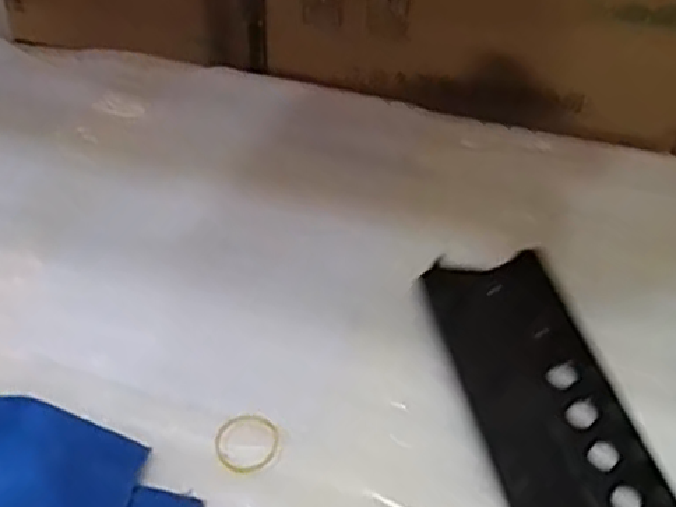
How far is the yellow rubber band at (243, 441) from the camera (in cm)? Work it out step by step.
Opposite edges: (213, 444), (280, 444)
Physical size ≈ 3.2 cm
Size in the image = 280 − 213 = 67 px
Focal length ≈ 830 px
Distance from the camera = focal length × physical size ÷ size in the image = 830 × 3.2 ÷ 67 = 39.6 cm
